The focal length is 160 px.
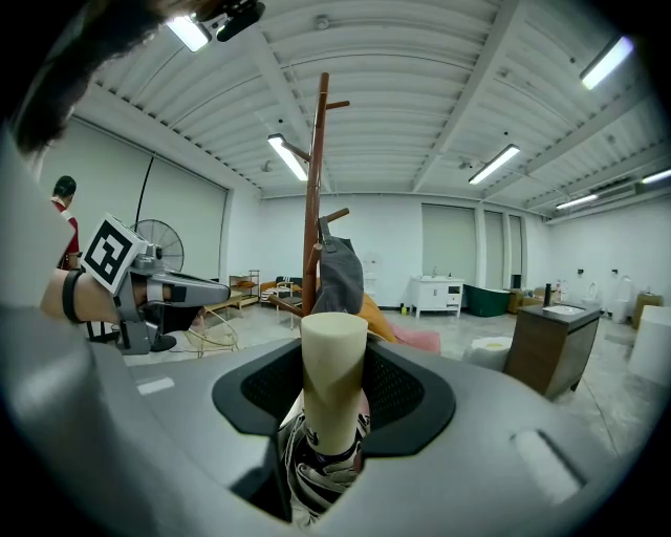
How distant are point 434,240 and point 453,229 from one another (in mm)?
586

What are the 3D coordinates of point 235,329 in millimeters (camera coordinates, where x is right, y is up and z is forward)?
(-1459, -979, 1970)

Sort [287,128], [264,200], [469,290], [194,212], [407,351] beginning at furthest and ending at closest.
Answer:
[264,200] > [469,290] > [194,212] > [287,128] > [407,351]

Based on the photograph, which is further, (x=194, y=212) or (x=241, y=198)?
(x=241, y=198)

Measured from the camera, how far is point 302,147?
83.12 inches

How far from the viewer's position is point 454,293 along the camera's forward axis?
273.3cm

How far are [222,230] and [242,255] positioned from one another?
2.320ft

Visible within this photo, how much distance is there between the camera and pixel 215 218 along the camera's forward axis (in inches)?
105.59

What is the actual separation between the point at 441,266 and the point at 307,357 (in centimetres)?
387.5

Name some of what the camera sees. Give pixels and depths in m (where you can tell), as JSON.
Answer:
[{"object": "coat stand", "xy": [315, 189], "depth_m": 0.354}, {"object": "folded umbrella", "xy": [320, 462]}]

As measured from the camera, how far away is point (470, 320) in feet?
7.910

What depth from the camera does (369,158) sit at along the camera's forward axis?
7.993 ft

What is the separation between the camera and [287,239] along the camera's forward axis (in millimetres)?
3649

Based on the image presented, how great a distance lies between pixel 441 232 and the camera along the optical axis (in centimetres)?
316.4

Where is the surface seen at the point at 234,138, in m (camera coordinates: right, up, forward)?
(-1.569, 1.904, 1.820)

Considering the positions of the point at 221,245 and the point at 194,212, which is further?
the point at 221,245

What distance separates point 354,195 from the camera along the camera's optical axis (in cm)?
348.6

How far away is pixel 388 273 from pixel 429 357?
338.6 cm
